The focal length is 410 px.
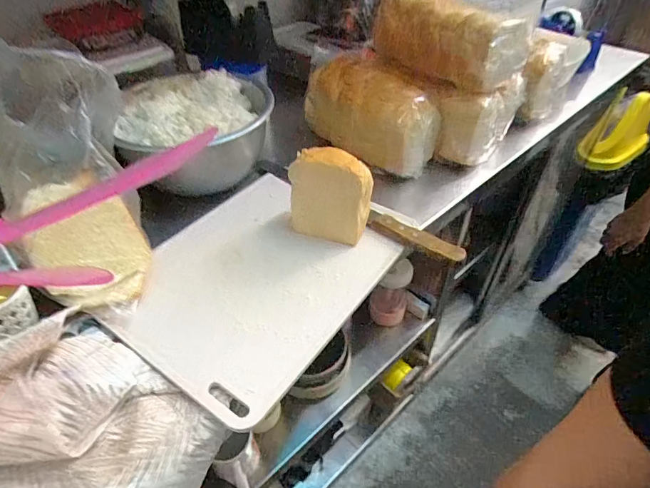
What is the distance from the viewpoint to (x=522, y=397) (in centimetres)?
128.8

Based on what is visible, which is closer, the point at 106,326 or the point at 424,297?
the point at 106,326

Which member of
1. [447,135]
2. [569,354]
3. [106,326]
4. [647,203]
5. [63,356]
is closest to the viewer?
[63,356]

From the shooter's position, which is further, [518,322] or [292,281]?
[518,322]

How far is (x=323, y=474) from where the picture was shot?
102.6 cm

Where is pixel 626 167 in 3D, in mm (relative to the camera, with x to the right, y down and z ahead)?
(919, -234, 1263)

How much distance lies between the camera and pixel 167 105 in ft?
1.99

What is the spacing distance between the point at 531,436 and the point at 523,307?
0.48 m

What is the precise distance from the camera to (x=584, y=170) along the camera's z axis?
124.9cm

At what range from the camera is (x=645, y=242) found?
2.943 feet

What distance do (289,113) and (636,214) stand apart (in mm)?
750

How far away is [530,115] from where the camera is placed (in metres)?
0.78

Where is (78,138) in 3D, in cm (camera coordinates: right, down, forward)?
(-25.8, -11.0, 43.3)

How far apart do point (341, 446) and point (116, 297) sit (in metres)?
0.82

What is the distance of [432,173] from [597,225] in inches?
54.93

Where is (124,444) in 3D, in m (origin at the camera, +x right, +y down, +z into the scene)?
(-0.175, 0.175, 0.361)

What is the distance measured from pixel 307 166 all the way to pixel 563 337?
4.312 ft

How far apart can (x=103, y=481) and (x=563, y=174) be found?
133.5 cm

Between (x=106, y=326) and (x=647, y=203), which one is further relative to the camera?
(x=647, y=203)

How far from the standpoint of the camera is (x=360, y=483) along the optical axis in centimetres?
112.1

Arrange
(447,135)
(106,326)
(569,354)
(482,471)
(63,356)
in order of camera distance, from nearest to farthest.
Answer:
(63,356), (106,326), (447,135), (482,471), (569,354)

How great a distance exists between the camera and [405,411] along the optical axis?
1255mm

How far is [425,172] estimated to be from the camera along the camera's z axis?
2.146 ft
